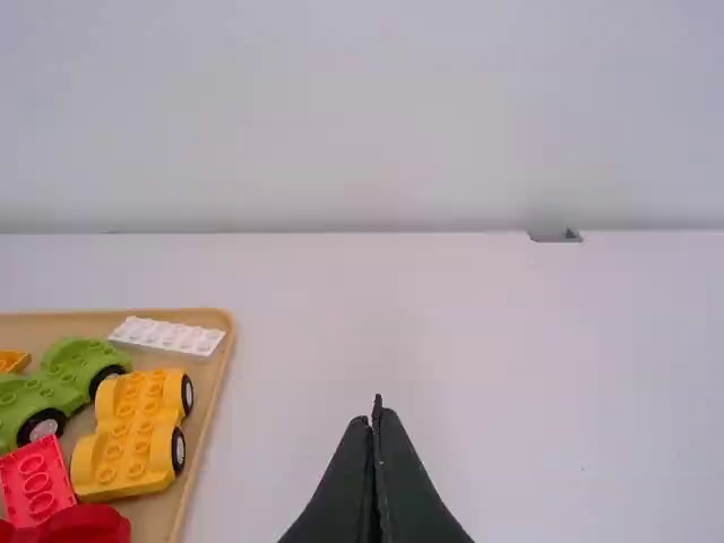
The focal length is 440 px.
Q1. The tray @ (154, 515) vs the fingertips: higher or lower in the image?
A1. Lower

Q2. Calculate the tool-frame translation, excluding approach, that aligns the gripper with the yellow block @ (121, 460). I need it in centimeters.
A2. Left by 15.3 cm, down by 14.6 cm

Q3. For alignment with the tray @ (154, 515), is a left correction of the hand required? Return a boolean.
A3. True

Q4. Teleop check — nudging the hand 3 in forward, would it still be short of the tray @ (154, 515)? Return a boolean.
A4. True

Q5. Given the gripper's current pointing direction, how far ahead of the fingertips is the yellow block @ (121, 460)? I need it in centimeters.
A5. 12.0 cm

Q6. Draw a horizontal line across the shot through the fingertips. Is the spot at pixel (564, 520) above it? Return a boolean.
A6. False

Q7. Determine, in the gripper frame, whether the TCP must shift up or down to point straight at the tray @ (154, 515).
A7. Down

